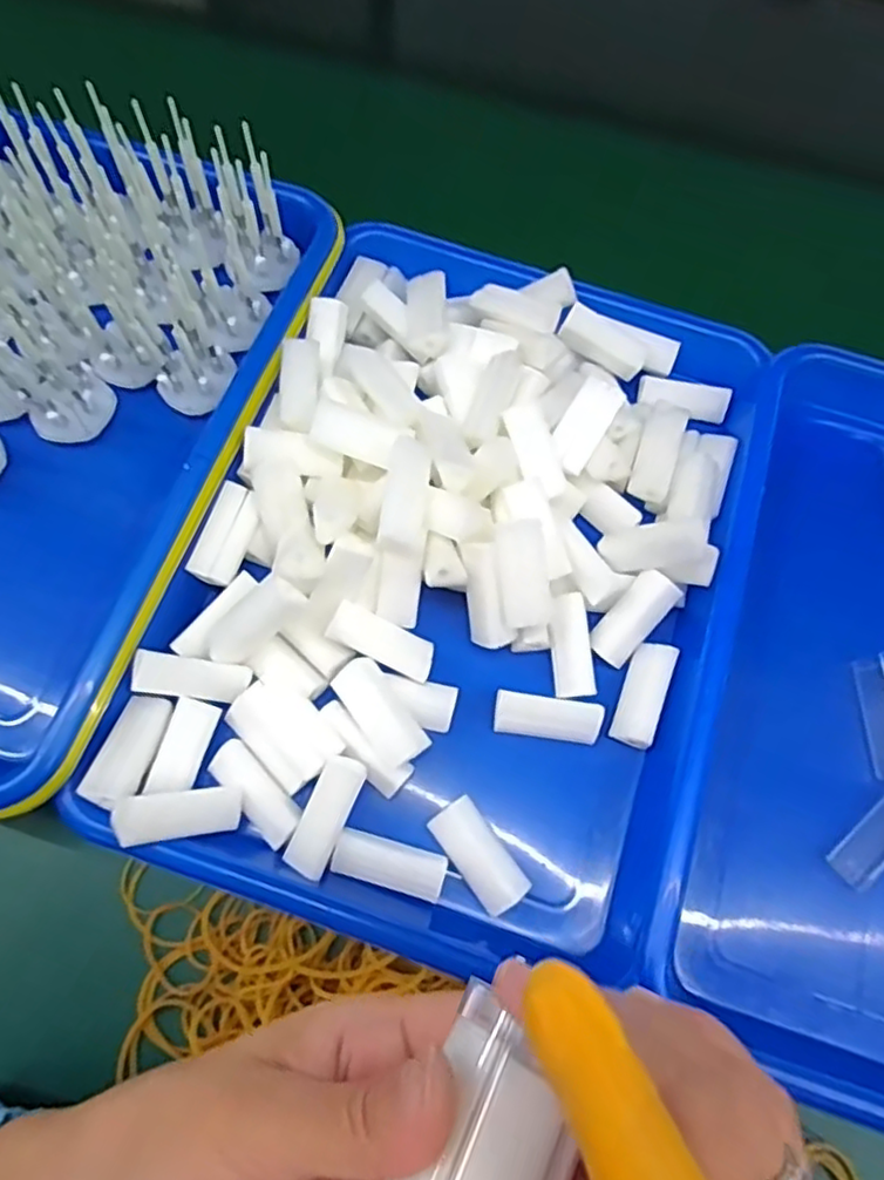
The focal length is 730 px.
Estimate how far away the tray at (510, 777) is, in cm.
33.1
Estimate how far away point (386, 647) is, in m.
0.314
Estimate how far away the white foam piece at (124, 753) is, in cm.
29.1
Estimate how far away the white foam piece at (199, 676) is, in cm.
30.6
